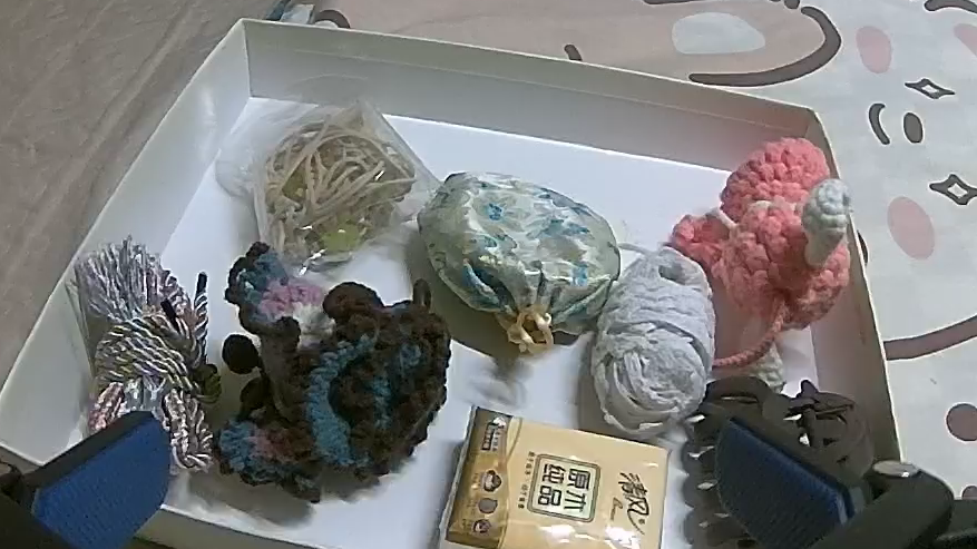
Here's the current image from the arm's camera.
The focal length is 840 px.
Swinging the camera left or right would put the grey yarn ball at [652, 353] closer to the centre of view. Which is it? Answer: Right.
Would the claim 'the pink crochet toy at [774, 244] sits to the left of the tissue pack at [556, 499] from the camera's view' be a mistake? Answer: Yes.
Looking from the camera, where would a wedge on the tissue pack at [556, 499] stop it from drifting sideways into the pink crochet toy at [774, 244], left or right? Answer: Right.
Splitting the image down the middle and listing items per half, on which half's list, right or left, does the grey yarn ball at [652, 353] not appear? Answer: Left.
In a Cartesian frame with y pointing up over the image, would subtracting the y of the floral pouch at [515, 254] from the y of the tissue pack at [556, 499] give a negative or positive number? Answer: Negative.
